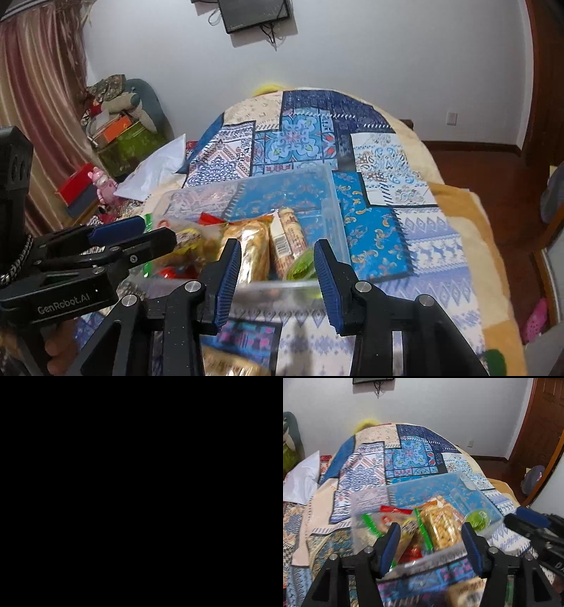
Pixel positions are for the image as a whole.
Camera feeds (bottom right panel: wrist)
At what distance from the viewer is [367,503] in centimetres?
30.5

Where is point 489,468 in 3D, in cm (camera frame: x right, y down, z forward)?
(96.3, -34.8, 168.1)

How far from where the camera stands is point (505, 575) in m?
0.05

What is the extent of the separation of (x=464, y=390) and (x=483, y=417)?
45.2 cm

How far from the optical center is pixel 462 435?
146.8cm

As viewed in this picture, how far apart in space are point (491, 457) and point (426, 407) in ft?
4.41

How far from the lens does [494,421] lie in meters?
1.36

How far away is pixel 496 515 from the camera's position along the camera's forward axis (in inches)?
8.48

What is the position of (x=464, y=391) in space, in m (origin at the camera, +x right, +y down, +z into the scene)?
(0.429, -1.112, 1.034)

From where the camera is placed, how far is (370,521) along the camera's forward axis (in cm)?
16.2

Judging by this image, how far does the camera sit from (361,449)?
16.66 inches

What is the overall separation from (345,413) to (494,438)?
1.96 metres

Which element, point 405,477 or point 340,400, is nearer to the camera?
point 405,477

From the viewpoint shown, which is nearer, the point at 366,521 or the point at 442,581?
the point at 366,521

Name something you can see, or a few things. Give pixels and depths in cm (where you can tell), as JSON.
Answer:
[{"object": "patterned bedspread", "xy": [410, 457], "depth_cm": 47.4}, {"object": "small green cup", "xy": [478, 519], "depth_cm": 22.7}, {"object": "wooden door", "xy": [546, 420]}, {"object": "clear plastic bin", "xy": [473, 490]}, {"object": "white bag", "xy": [300, 482]}, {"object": "yellow cracker pack", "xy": [444, 524], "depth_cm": 20.8}]

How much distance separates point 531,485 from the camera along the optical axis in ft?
3.76

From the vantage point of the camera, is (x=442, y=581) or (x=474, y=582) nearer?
(x=474, y=582)

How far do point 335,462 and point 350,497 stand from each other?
0.27 m
